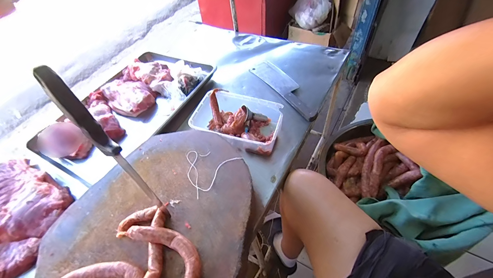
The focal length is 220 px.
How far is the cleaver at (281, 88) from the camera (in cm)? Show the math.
Edges: (256, 64), (317, 115)
Physical size ≈ 27.8 cm
Size in the image = √((317 − 256)² + (115 − 64)²) = 80 px
Distance = focal length × physical size ÷ size in the image = 220 × 27.8 ÷ 80 = 76.5 cm
